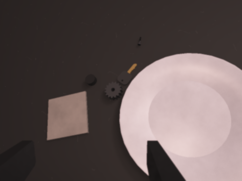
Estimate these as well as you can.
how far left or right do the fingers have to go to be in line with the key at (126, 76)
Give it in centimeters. 3.0 centimeters to the right to line up with the key at (126, 76).
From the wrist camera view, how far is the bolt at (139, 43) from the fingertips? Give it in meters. The gap is 0.304 meters.
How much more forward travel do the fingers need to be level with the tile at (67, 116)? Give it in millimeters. That'd be 239 millimeters.
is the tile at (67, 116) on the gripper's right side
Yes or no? No
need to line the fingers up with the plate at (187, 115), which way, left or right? My answer: right.
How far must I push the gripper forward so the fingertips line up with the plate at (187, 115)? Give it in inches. Approximately 7.2 inches.
